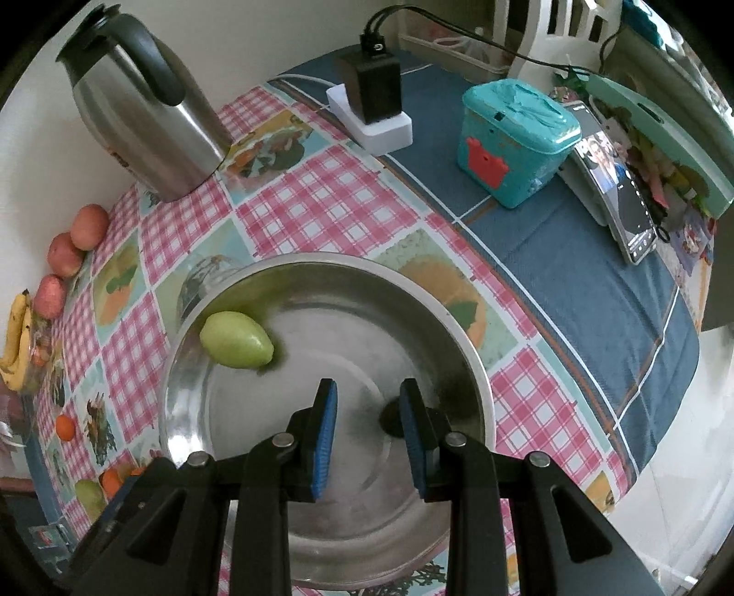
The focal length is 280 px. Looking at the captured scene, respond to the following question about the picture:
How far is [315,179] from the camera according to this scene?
0.227 metres

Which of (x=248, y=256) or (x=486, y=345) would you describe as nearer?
(x=486, y=345)

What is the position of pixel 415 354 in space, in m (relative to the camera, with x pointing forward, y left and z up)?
(0.175, -0.031, -0.025)

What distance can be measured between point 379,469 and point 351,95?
11.50 inches

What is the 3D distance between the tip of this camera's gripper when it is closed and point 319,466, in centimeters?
6.0

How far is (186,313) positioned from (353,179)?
186 mm

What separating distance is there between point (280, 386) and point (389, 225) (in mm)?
143

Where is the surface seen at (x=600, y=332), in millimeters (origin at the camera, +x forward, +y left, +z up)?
(164, -184, -13)

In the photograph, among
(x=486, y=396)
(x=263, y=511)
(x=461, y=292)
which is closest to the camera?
(x=263, y=511)

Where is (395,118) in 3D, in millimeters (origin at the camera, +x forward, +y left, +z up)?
(205, -26, 176)

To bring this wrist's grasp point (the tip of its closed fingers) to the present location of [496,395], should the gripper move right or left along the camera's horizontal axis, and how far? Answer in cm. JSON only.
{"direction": "right", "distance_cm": 8.4}

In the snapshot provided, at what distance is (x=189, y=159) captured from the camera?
8.75 inches

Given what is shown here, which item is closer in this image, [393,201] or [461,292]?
[461,292]

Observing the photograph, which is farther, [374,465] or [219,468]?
[374,465]

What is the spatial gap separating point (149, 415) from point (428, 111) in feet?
1.368

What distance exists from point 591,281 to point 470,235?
4.44 inches

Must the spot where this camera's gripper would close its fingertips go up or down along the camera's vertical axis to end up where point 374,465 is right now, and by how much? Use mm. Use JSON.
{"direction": "down", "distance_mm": 61}

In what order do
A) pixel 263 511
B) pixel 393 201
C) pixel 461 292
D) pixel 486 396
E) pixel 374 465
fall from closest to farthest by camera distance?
pixel 263 511, pixel 486 396, pixel 374 465, pixel 461 292, pixel 393 201

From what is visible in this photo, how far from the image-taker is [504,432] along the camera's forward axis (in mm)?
158

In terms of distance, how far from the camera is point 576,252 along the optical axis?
18.3 cm

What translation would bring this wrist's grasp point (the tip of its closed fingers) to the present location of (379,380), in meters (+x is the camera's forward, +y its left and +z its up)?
(0.050, -0.007, -0.006)

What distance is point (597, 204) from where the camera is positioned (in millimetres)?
182

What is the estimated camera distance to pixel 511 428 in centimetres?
15.8

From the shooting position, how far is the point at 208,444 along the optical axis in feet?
0.586

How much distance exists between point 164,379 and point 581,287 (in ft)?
1.077

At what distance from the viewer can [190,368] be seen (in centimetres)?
18.0

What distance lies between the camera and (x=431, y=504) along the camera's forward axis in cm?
14.8
